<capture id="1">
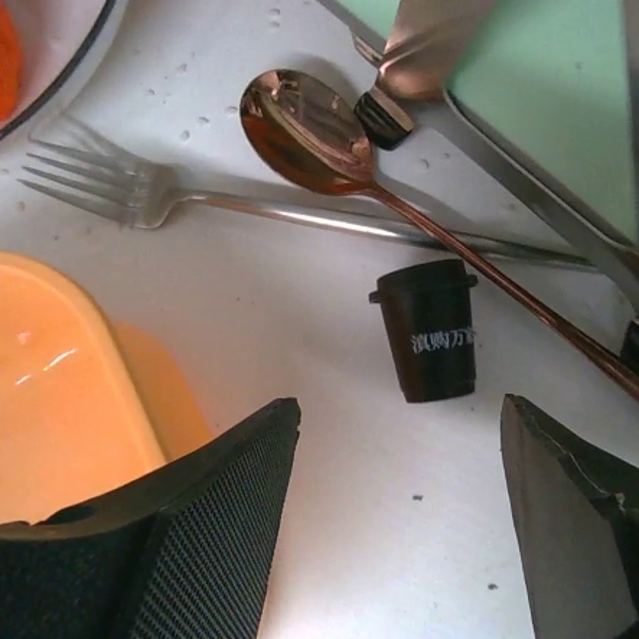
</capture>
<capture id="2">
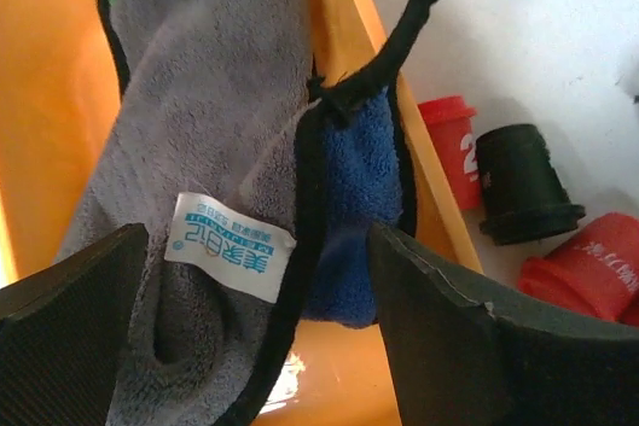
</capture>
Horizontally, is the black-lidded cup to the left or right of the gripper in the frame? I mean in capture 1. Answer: right
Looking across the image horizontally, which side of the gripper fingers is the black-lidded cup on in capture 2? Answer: right
